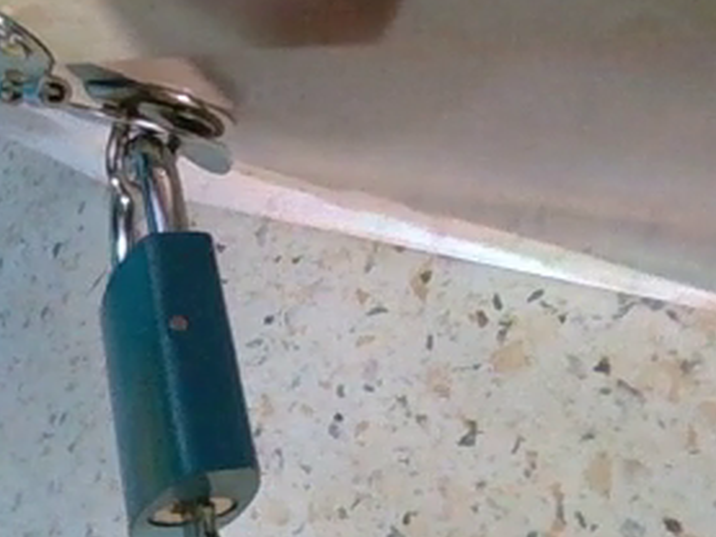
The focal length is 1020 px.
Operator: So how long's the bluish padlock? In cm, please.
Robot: around 3.8cm
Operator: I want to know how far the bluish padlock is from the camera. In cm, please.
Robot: Roughly 9.1cm.
